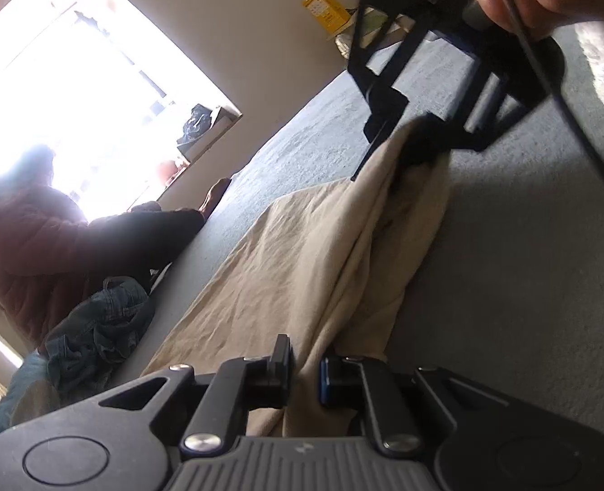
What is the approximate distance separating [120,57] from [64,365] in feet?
7.889

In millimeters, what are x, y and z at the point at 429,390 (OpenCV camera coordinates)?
(33, 37, 76)

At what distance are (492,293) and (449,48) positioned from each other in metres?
0.521

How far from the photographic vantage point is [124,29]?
1701 millimetres

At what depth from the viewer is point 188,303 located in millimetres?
429

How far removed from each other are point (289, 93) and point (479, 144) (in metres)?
1.809

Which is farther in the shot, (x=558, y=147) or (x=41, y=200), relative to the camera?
(x=41, y=200)

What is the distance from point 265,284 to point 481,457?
0.724 ft

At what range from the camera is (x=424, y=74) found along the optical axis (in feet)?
1.454

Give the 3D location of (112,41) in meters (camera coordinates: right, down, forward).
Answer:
(-1.394, -1.528, 1.854)

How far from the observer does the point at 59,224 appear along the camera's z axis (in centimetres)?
67.9

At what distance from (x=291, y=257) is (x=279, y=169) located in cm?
37.4

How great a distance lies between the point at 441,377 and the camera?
0.084m

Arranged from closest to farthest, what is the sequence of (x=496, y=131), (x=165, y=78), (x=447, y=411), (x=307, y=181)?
(x=447, y=411) < (x=496, y=131) < (x=307, y=181) < (x=165, y=78)

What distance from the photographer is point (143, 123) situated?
2104 millimetres

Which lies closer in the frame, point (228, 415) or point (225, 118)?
point (228, 415)

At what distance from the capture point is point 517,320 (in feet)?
0.382

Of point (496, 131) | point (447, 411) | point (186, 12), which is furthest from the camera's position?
point (186, 12)

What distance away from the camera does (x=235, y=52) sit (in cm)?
164.6

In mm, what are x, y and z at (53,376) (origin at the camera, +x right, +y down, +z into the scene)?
(-381, 193, 378)

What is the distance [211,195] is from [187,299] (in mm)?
627

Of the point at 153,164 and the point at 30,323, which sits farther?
the point at 153,164

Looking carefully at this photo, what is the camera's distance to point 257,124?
68.94 inches
